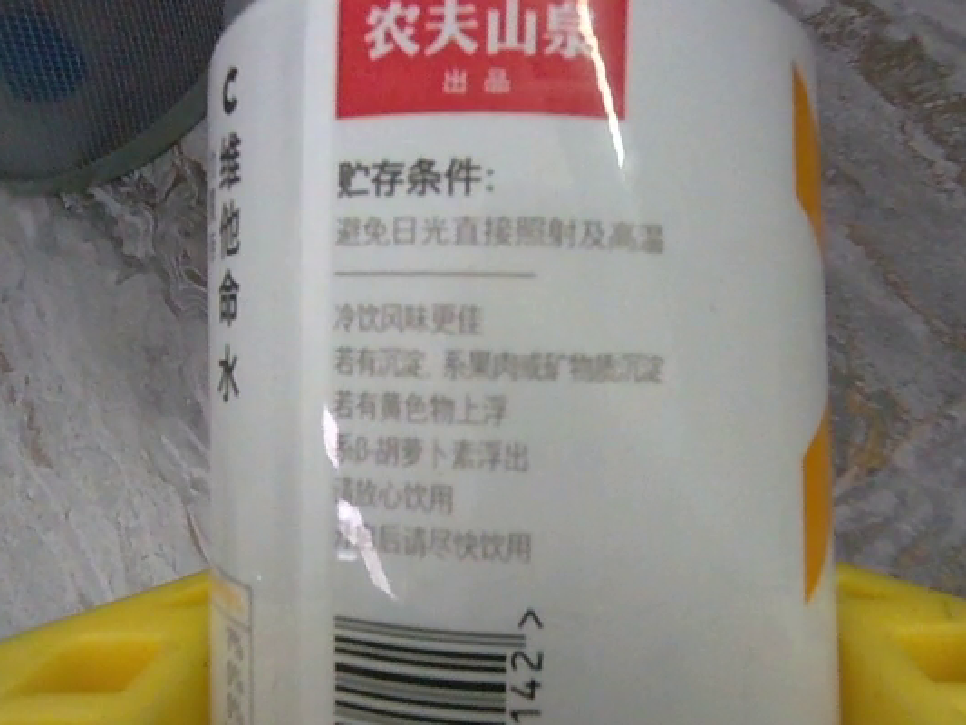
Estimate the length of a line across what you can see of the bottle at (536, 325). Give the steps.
Real size ≈ 5.8 cm
Edge pixels: (208, 327), (824, 324)
Apparent size = √((824 − 208)² + (327 − 324)²) = 616 px
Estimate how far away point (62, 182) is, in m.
0.34
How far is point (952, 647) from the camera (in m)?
0.07
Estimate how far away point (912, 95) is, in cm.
28.0
